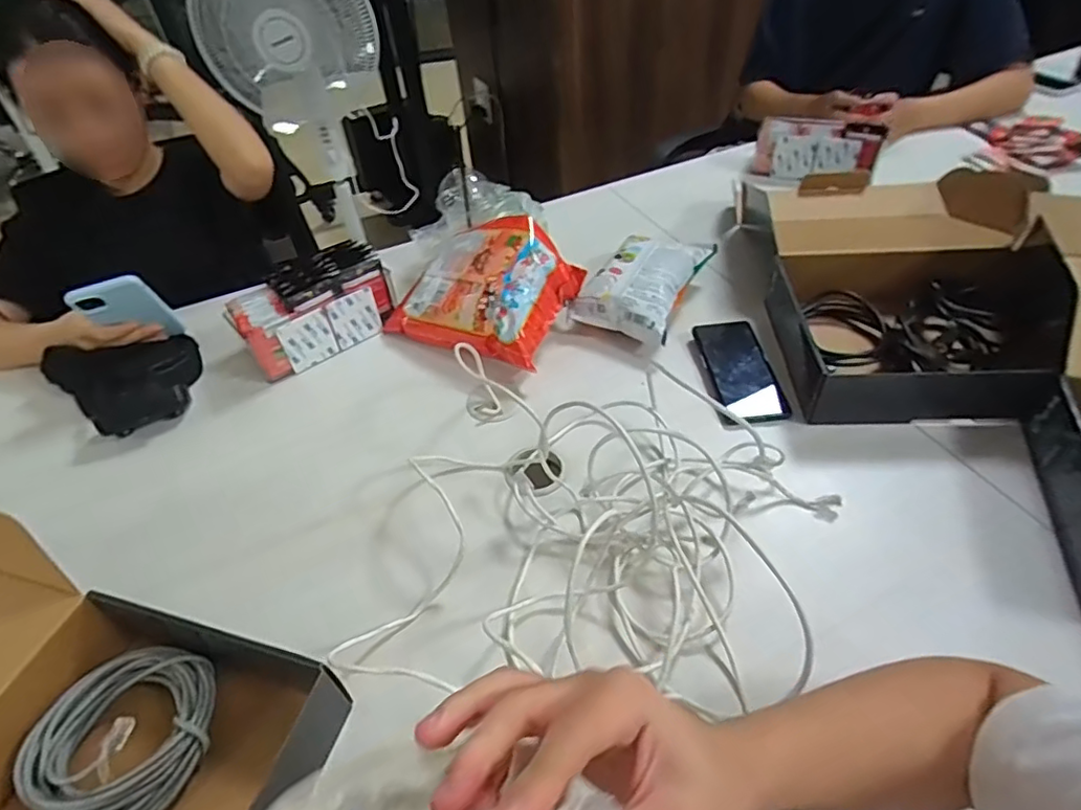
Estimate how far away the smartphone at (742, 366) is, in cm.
74.6
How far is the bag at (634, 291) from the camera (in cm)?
84.2
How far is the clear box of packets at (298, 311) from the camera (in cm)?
83.2
